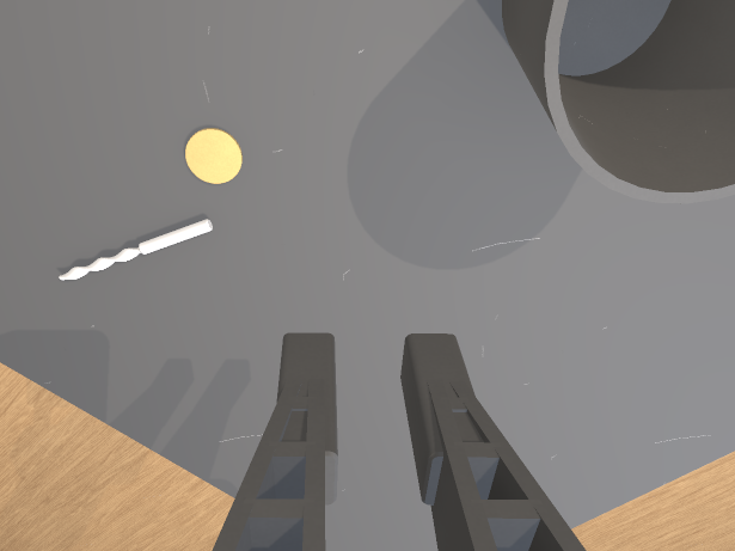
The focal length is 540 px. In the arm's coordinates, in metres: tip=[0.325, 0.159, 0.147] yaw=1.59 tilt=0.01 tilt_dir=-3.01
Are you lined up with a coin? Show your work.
Coin: pixel (213, 155)
Where the gripper would land: (347, 160)
Error right in the image: about -0.052 m
Error up in the image: about 0.002 m
Image right, in the arm's axes = (cos(yaw), sin(yaw)) = (cos(1.59), sin(1.59)) = (-0.019, 1.000)
Image up, in the arm's axes = (-sin(yaw), cos(yaw)) = (-1.000, -0.019)
Move = error right * image right + error up * image up = -0.052 * (-0.019, 1.000) + 0.002 * (-1.000, -0.019) = (-0.001, -0.052) m
Target = tip + move = (0.325, 0.159) + (-0.001, -0.052) = (0.324, 0.107) m
Distance to move = sqrt((-0.001)^2 + (-0.052)^2) = 0.052 m
Lined up (within 0.02 m)? 0.052 >= 0.02, so no
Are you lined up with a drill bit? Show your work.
Drill bit: pixel (142, 249)
Where the gripper would land: (347, 160)
Error right in the image: about -0.085 m
Error up in the image: about -0.037 m
Image right, in the arm's axes = (cos(yaw), sin(yaw)) = (cos(1.59), sin(1.59)) = (-0.019, 1.000)
Image up, in the arm's axes = (-sin(yaw), cos(yaw)) = (-1.000, -0.019)
Move = error right * image right + error up * image up = -0.085 * (-0.019, 1.000) + (-0.037) * (-1.000, -0.019) = (0.039, -0.084) m
Target = tip + move = (0.325, 0.159) + (0.039, -0.084) = (0.364, 0.075) m
Distance to move = sqrt(0.039^2 + (-0.084)^2) = 0.093 m
Lined up (within 0.02 m)? 0.093 >= 0.02, so no
